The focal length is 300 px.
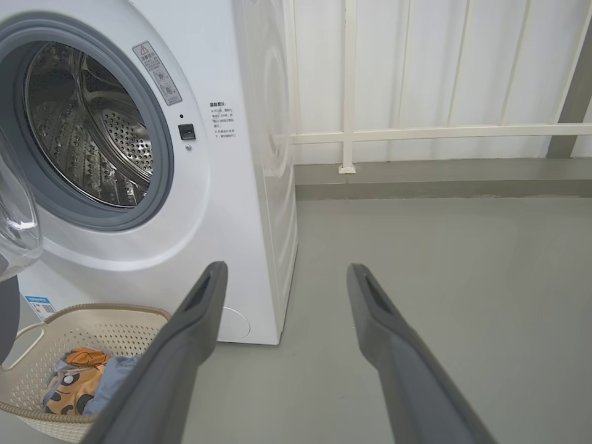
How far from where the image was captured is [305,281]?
0.832m

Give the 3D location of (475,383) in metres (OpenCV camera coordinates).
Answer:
(0.320, 0.289, 0.560)

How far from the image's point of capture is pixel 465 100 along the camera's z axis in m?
1.187

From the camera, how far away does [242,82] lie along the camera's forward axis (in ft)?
1.240

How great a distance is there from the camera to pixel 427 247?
0.939 metres

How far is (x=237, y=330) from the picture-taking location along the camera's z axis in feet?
2.005

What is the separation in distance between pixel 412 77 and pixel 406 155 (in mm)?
345

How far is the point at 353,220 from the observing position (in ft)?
3.651

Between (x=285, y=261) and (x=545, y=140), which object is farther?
(x=545, y=140)

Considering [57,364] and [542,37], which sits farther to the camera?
[542,37]

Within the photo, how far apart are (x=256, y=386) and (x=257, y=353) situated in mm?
74

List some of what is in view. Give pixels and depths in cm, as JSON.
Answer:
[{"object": "white railing", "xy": [469, 131], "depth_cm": 120.4}, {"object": "blue label sticker", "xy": [41, 306], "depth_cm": 65.1}, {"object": "machine", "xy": [229, 203], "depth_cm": 46.2}]

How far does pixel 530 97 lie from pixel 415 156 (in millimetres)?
452

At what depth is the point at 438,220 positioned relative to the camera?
1.076 meters

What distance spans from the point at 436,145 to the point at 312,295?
965mm

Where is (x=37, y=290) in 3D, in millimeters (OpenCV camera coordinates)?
(-562, 149, 621)

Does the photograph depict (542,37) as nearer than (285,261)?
No

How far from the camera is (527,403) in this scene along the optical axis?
0.524 m
